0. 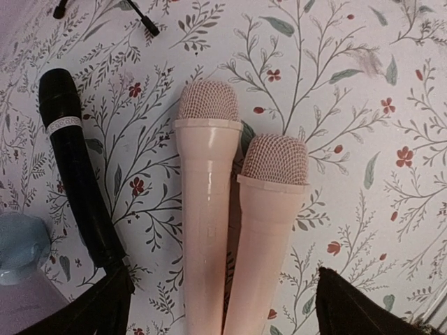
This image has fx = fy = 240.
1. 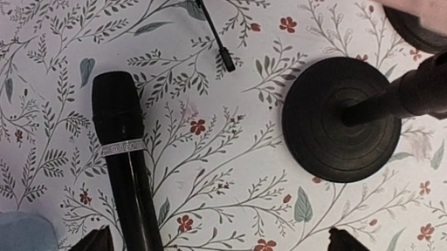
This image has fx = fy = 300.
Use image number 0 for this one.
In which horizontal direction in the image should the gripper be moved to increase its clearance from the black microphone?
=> right
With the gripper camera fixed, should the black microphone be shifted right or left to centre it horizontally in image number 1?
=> right
